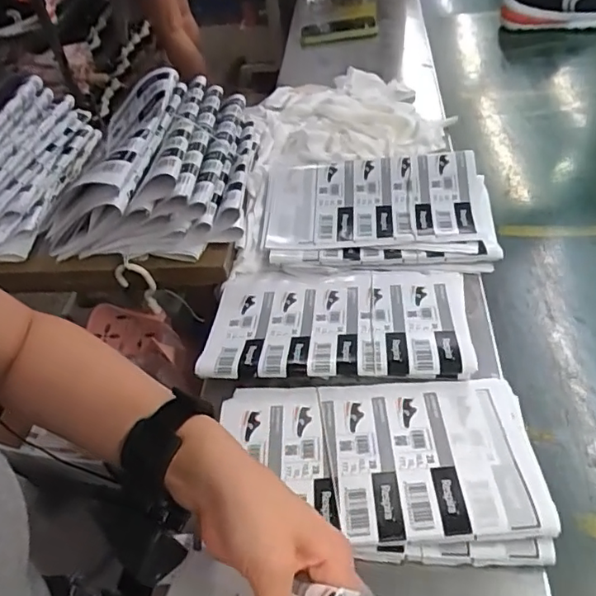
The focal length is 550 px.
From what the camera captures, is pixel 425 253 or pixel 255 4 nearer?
pixel 425 253

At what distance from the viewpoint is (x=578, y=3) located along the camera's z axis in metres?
1.012

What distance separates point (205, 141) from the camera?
0.628m

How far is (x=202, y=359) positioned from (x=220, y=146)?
0.881ft

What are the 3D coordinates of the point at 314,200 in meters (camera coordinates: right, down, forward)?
(0.020, -0.115, 0.651)

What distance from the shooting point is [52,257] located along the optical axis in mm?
620

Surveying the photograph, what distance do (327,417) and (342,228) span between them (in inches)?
9.28

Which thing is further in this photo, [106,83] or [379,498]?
[106,83]

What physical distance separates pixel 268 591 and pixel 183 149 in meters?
0.451

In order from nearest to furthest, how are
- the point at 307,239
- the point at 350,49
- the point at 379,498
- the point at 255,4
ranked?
1. the point at 379,498
2. the point at 307,239
3. the point at 350,49
4. the point at 255,4

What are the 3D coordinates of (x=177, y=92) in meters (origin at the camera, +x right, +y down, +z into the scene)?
(-0.149, -0.254, 0.683)

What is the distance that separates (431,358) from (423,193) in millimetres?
240

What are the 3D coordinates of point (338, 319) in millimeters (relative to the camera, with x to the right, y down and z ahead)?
(38, 21, 528)

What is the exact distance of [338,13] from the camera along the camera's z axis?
1215mm

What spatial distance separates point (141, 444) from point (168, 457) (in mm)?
20

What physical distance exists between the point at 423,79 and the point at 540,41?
25.8 cm

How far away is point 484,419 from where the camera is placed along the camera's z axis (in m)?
0.439

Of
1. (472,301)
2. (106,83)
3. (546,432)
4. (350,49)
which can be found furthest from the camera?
(106,83)

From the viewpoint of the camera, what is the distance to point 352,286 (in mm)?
563

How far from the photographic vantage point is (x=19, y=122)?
71.7 cm

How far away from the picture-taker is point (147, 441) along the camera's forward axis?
1.142ft

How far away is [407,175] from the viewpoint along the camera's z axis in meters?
0.649

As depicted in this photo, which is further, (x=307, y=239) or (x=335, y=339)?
(x=307, y=239)
